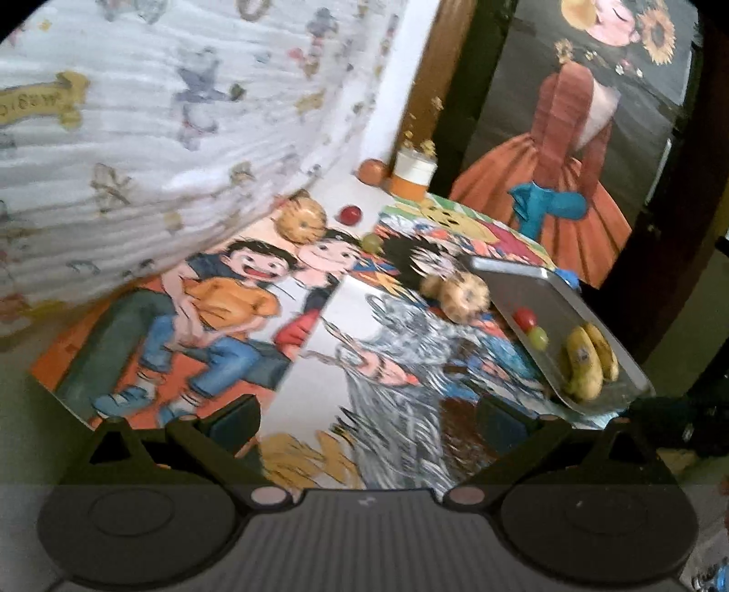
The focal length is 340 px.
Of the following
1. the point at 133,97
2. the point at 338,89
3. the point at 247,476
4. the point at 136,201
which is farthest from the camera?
the point at 338,89

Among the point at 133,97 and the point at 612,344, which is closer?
the point at 133,97

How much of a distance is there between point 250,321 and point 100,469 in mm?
197

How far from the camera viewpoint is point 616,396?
29.6 centimetres

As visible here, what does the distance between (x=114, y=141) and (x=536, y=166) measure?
3.234 ft

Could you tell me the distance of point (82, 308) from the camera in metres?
0.168

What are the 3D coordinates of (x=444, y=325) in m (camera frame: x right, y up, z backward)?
(0.074, -0.009, -0.322)

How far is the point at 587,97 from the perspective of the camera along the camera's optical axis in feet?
2.158

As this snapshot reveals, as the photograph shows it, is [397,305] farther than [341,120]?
No

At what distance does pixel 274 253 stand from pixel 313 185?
0.799 ft

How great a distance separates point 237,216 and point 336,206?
24.7 cm

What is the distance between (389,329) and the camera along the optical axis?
286 mm

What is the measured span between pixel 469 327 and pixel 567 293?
261 mm

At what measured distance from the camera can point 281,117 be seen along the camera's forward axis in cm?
28.1

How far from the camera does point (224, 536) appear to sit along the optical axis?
0.142ft

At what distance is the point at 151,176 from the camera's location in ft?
0.549

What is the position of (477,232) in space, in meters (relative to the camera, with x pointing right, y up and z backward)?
(0.217, 0.167, -0.635)

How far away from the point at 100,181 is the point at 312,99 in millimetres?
266

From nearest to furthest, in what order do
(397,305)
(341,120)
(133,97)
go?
1. (133,97)
2. (397,305)
3. (341,120)

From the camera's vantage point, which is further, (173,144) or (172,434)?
(173,144)

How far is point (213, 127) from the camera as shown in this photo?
0.651 feet

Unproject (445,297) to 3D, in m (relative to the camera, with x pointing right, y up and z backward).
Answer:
(0.073, 0.018, -0.316)

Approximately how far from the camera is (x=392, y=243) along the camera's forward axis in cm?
45.6
